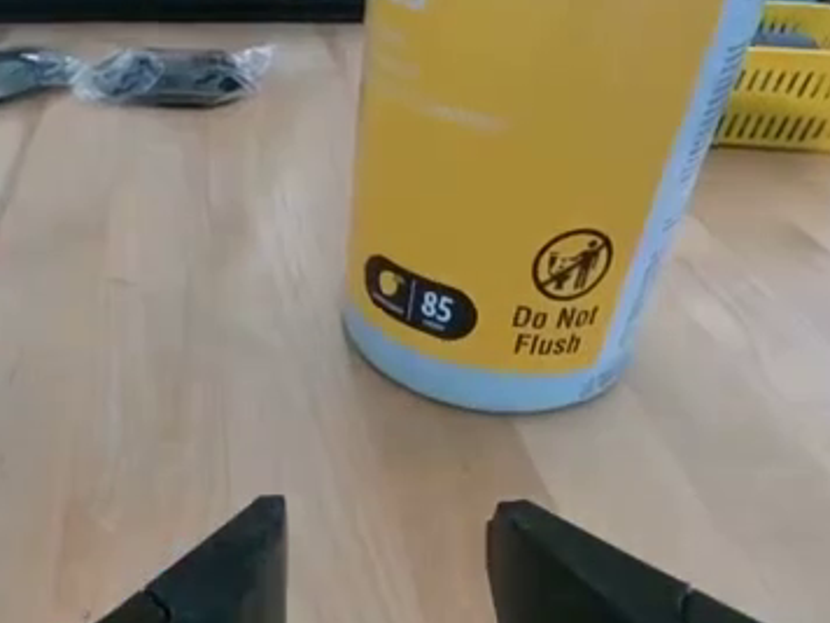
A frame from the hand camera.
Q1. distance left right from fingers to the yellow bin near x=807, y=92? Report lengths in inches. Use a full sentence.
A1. For the fingers to line up with the yellow bin near x=807, y=92, the hand should shift 10.2in right.

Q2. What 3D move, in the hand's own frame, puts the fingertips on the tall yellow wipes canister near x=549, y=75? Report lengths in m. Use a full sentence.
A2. The hand-frame displacement from the fingertips to the tall yellow wipes canister near x=549, y=75 is 0.047m right, 0.064m up and 0.104m forward.

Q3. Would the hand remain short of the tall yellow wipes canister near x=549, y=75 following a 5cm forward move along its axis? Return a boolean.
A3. true

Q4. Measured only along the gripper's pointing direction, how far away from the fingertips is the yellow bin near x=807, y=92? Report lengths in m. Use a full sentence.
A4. Looking down the gripper's axis, the fingertips are behind the yellow bin near x=807, y=92 by 0.347m.

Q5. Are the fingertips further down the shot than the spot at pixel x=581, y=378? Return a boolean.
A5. True.

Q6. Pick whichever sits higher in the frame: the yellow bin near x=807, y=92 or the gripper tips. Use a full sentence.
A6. In the frame, the yellow bin near x=807, y=92 appears higher than the gripper tips.

